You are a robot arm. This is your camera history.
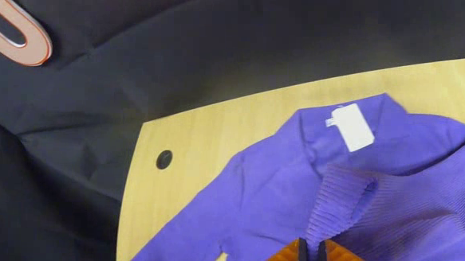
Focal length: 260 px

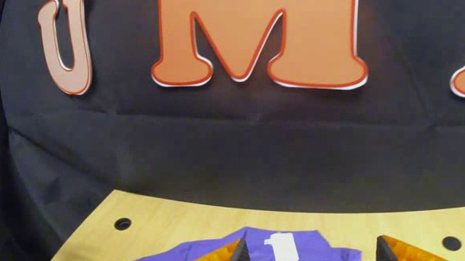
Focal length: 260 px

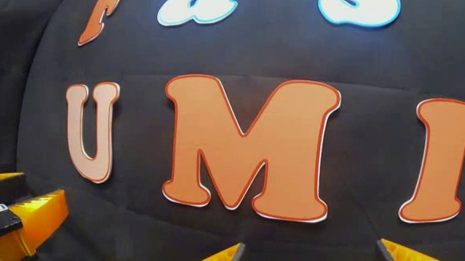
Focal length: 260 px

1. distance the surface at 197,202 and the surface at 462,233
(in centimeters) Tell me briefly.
Best guess: 62.3 centimeters.
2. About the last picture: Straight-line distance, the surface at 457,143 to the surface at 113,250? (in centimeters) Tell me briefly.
It comes to 99.1 centimeters.
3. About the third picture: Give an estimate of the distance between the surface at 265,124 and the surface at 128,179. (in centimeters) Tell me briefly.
Around 38.6 centimeters, point to point.
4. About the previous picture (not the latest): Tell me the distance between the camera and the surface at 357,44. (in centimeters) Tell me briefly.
Around 32.3 centimeters.
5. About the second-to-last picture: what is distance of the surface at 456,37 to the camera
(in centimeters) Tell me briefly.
Approximately 25.7 centimeters.
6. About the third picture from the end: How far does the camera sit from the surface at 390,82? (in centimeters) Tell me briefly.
About 44.2 centimeters.
